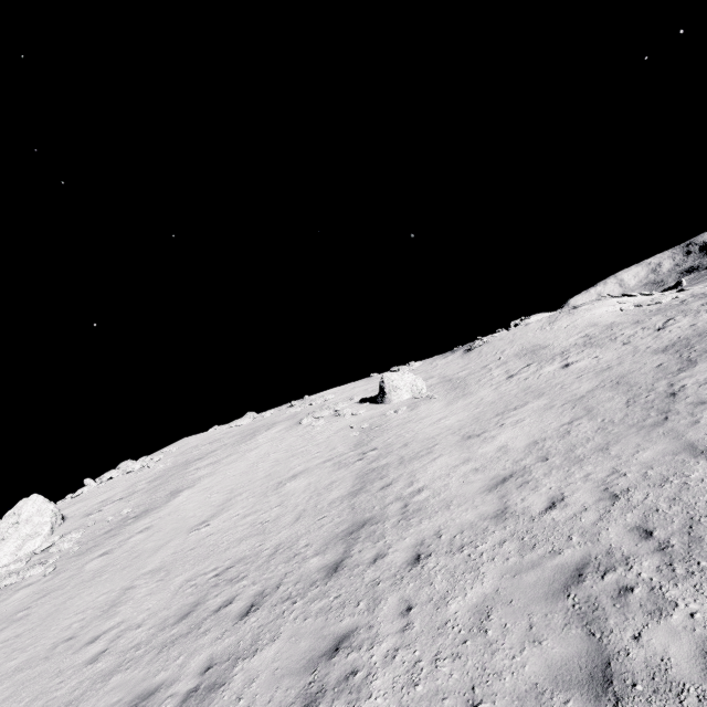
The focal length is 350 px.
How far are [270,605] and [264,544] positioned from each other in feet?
11.5

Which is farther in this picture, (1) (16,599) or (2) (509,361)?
(2) (509,361)

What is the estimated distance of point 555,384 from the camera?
53.4ft

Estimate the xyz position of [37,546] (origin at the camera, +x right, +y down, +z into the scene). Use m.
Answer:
(-17.30, 10.54, 19.33)

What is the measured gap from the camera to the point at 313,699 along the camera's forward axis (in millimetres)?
5211

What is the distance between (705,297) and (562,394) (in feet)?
61.0

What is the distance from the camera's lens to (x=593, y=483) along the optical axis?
25.2ft

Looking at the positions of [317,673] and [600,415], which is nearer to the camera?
[317,673]

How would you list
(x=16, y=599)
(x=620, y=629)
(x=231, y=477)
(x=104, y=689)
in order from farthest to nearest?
(x=231, y=477) → (x=16, y=599) → (x=104, y=689) → (x=620, y=629)

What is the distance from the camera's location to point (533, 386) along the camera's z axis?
1753 cm

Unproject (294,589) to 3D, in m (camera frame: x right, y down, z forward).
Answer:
(-1.39, 5.54, 8.30)

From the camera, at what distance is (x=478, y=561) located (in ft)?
22.0

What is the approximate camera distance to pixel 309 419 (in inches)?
1049

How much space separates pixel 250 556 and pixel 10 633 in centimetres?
860

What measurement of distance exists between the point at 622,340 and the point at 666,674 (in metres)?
20.5

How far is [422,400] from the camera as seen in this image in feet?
75.2

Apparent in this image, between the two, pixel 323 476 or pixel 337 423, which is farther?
pixel 337 423

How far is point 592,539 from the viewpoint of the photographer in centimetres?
604

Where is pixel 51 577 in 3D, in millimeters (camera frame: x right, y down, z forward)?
(-12794, 9472, 14969)

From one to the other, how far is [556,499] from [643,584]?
2925 millimetres

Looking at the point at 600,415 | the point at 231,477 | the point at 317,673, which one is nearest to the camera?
the point at 317,673

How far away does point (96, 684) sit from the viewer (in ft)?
25.3

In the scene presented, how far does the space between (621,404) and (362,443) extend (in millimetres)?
11030
